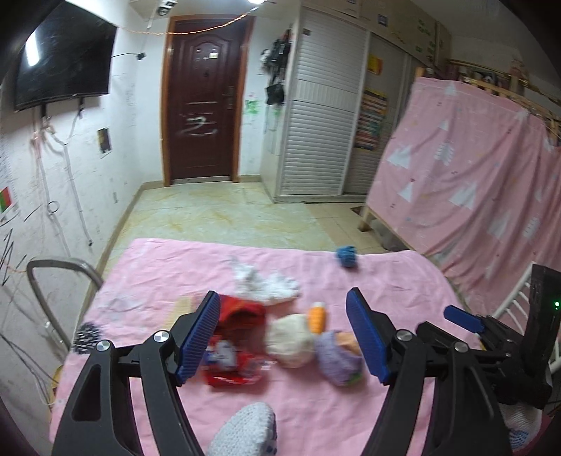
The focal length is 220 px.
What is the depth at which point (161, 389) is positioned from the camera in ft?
0.15

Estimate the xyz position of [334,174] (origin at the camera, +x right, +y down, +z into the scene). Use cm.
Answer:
(55.0, -68.1, 214.6)

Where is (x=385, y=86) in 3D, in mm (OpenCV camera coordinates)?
(1110, -1643, 1683)

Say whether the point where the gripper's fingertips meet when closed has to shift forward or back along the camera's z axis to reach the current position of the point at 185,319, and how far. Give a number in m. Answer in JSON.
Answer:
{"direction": "back", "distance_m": 0.045}

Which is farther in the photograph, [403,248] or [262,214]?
[262,214]

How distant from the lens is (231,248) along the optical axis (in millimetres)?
337

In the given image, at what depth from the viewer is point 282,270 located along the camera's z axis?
315 millimetres

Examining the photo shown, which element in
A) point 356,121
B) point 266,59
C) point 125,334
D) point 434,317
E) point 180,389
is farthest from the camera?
point 356,121

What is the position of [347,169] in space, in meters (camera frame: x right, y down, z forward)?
(0.726, -0.759, 2.206)

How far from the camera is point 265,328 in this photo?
0.23 meters

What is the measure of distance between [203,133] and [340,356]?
2.47m

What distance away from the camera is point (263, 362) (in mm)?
188

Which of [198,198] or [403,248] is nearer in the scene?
[403,248]

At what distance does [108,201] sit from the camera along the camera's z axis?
49.19 inches

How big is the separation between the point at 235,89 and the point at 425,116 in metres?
1.87

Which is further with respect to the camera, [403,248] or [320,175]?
[320,175]

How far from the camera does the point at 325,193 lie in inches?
89.38

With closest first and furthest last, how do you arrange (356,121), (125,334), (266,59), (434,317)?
(125,334), (434,317), (266,59), (356,121)

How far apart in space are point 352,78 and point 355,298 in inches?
86.83

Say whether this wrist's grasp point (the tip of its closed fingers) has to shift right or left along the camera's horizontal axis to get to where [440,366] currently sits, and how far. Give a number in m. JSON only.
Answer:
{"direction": "right", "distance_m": 0.062}

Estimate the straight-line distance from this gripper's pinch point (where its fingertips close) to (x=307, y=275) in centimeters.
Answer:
18.7

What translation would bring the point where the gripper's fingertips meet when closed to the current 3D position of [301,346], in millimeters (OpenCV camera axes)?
(18, 64, 51)

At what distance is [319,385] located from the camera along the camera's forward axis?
181mm

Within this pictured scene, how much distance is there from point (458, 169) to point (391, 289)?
1325 mm

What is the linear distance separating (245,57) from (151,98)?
3.524 feet

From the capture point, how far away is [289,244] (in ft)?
5.34

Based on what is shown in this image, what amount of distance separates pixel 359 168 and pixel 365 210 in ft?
2.26
